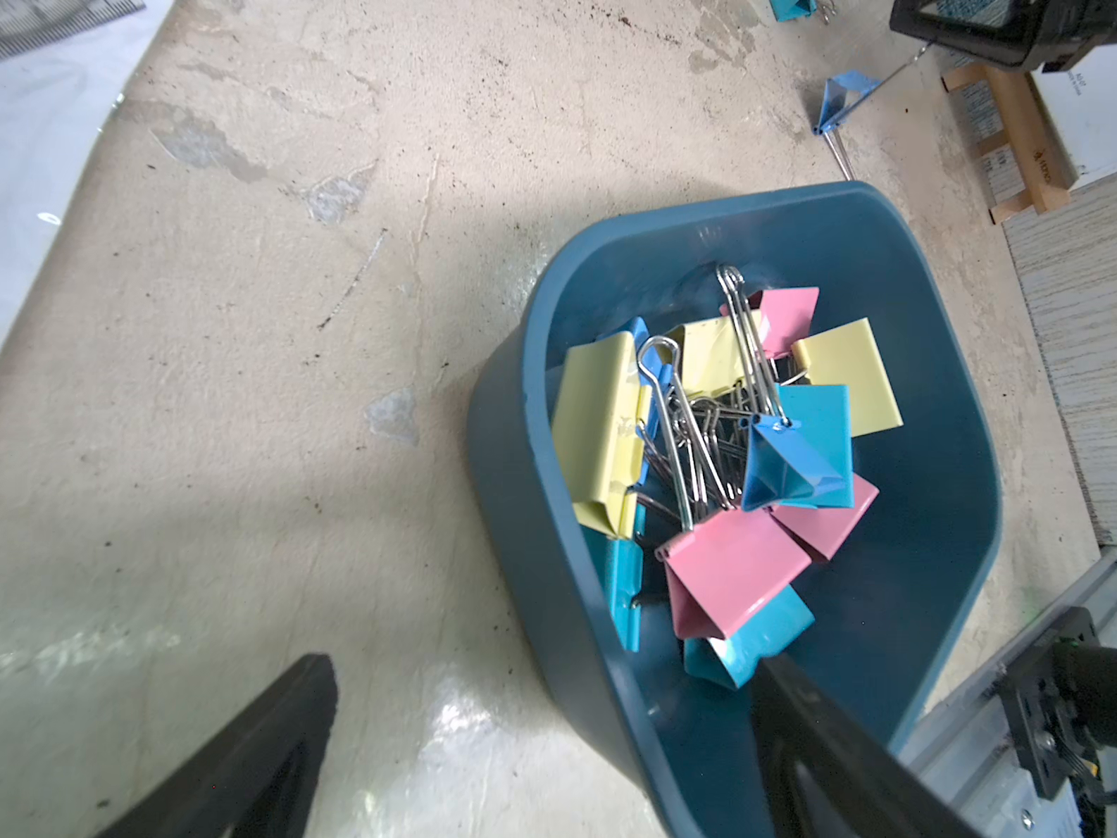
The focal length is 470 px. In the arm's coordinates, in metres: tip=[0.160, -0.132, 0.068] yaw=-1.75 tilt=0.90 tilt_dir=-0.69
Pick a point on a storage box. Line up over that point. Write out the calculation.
Storage box: at (934, 470)
Spot straight below the gripper: (461, 642)
Gap right in the image ≈ 0.206 m
Gap up in the image ≈ 0.059 m
Image right, in the arm's axes = (cos(yaw), sin(yaw)) = (cos(-1.75), sin(-1.75)) = (-0.178, -0.984)
Image up, in the arm's axes = (-sin(yaw), cos(yaw)) = (0.984, -0.178)
Move = gap right × image right + gap up × image up = 0.206 × (-0.178, -0.984) + 0.059 × (0.984, -0.178) = (0.021, -0.213) m
Goal = tip + move = (0.160, -0.132) + (0.021, -0.213) = (0.181, -0.345) m
Distance to move = √(0.021² + (-0.213)²) = 0.214 m
Lined up before moving (within 0.02 m)? 0.214 ≥ 0.02, so no
